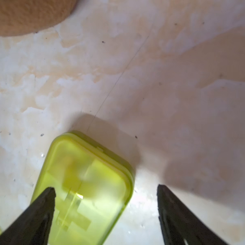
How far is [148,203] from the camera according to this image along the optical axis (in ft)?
0.38

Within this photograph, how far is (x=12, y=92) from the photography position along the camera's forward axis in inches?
4.70

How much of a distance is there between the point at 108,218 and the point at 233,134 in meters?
0.10

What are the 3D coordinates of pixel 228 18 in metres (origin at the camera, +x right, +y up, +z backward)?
(0.060, 0.056, -0.087)

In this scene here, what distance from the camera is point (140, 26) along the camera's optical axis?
0.309ft

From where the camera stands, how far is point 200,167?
10.4cm

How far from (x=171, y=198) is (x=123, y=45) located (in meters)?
0.10

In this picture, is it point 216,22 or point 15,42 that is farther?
point 15,42

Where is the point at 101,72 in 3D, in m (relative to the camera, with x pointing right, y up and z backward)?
(-0.016, 0.035, -0.103)

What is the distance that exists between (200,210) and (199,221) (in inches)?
1.70

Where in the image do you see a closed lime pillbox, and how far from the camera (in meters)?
(84, 170), 0.094 meters

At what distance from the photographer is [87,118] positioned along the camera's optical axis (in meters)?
0.11

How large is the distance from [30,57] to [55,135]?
69mm

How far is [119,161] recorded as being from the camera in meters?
0.11

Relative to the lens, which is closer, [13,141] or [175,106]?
[175,106]

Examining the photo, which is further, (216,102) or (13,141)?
(13,141)

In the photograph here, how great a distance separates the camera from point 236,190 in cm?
10.3

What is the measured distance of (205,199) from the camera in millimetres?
107
